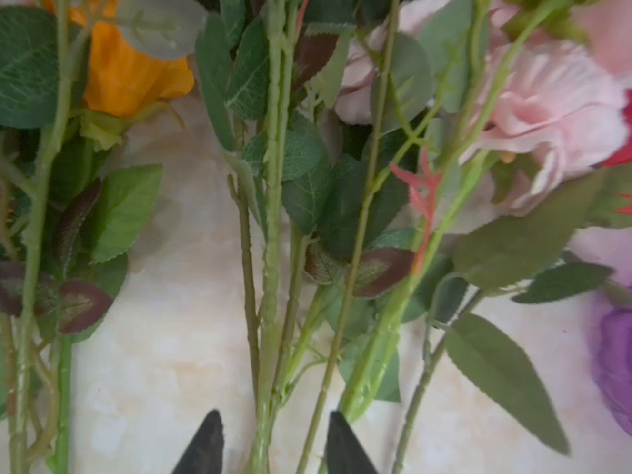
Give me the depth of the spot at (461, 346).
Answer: The camera is 6.0 in from the spot at (461, 346).
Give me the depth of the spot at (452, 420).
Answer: The camera is 7.1 in from the spot at (452, 420).
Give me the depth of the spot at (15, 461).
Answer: The camera is 4.2 in from the spot at (15, 461).
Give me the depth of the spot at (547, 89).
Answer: The camera is 5.6 in from the spot at (547, 89).
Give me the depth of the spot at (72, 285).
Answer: The camera is 4.3 in from the spot at (72, 285).
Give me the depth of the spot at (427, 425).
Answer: The camera is 6.9 in from the spot at (427, 425).
